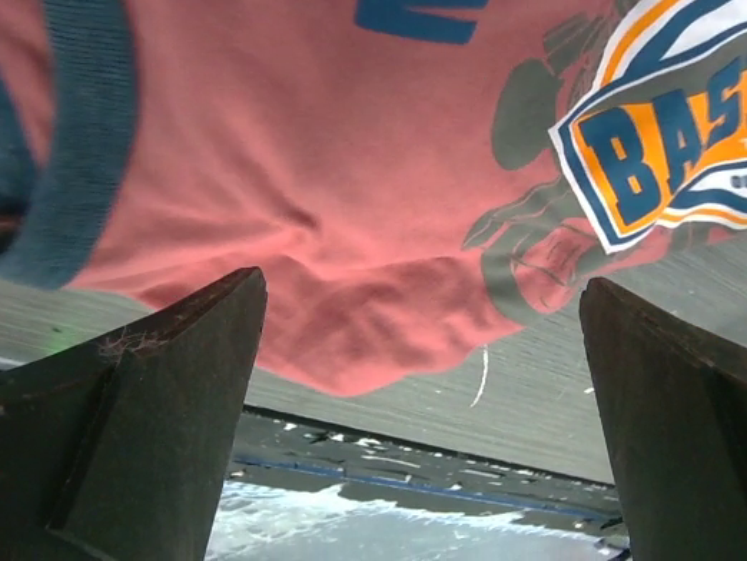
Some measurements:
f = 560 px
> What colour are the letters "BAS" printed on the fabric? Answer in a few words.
Dark blue
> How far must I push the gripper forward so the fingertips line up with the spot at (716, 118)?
0.042m.
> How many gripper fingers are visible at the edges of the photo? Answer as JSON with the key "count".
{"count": 2}
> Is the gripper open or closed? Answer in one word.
Open
